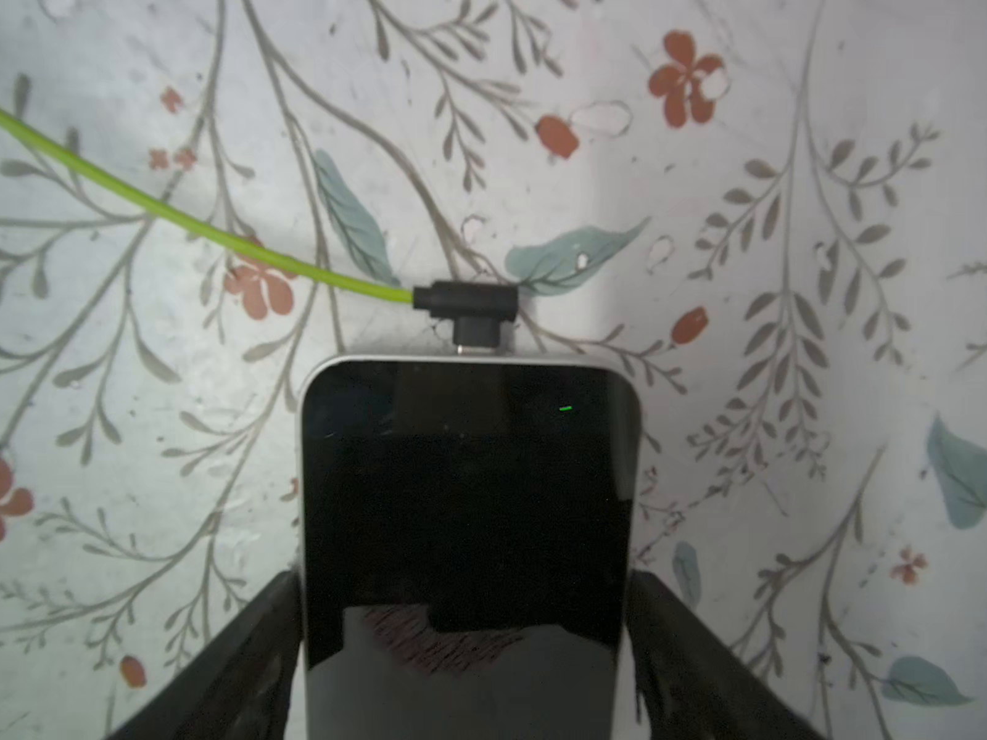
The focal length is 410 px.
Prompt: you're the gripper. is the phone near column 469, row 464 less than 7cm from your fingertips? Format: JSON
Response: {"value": true}

